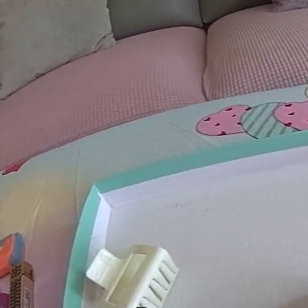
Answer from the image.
1. So how far away from us is the teal-rimmed tray at x=76, y=267 in this picture? No need to be exact.
roughly 21 cm
2. How far into the scene is the surface at x=265, y=95, counting from the camera? No need to be exact.
roughly 34 cm
3. Could you estimate how far the surface at x=118, y=299 is from the camera? No need to be exact.
roughly 17 cm
4. What's the depth to the surface at x=97, y=148? No need to be exact.
roughly 37 cm
5. Which has the lower depth value, the surface at x=170, y=172 or the surface at x=95, y=297?
the surface at x=95, y=297
6. Estimate how far from the lens the surface at x=255, y=106 is. No need to be exact.
roughly 33 cm
7. Is distance camera to the surface at x=119, y=244 smaller than 32 cm?
yep
8. Find the distance between the surface at x=255, y=106 and the teal-rimmed tray at x=76, y=267. No need to be exact.
roughly 25 cm
